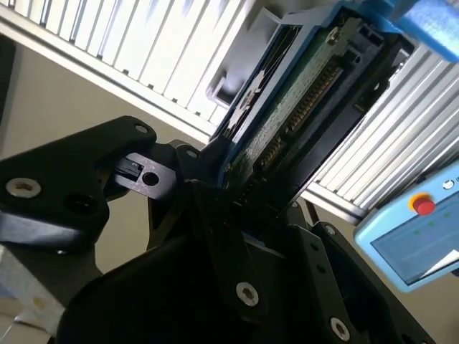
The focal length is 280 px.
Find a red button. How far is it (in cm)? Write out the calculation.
Position in the image: (424, 206)
Endpoints: (417, 212), (430, 199)
Span in pixels = sqrt((430 - 417)**2 + (212 - 199)**2) = 18 px
True span ~ 2.9 cm
Depth = focal length * true span / span in pixels = 280 * 2.9 / 18 = 45.1 cm
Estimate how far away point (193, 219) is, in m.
0.081
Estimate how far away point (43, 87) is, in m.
1.240
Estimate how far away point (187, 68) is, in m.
0.410
